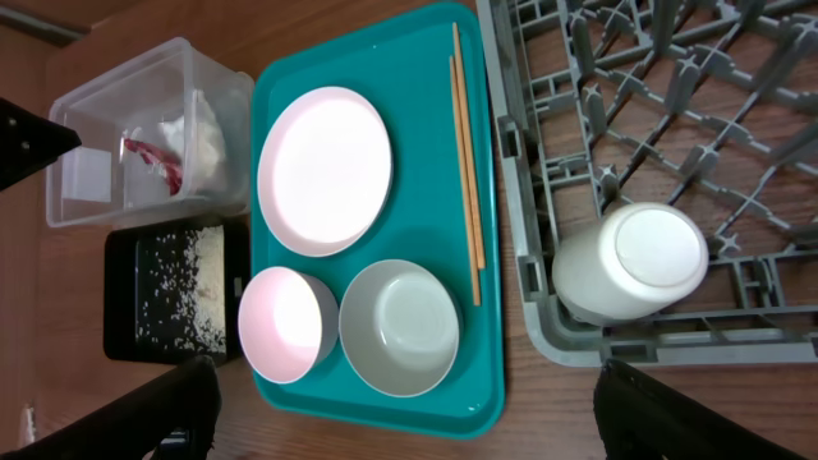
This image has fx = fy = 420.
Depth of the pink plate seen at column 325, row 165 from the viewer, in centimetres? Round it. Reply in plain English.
The pink plate seen at column 325, row 165 appears at a camera distance of 47 cm.
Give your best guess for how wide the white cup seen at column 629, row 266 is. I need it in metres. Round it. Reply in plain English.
The real width of the white cup seen at column 629, row 266 is roughly 0.06 m.
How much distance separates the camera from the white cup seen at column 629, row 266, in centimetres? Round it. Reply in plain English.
From where the picture was taken, the white cup seen at column 629, row 266 is about 22 cm away.
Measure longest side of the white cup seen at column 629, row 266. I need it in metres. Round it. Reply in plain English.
A ruler laid along the white cup seen at column 629, row 266 would read about 0.10 m.
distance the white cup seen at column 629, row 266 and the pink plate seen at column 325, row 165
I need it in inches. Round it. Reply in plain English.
Measured point to point, the white cup seen at column 629, row 266 and the pink plate seen at column 325, row 165 are 13 in apart.
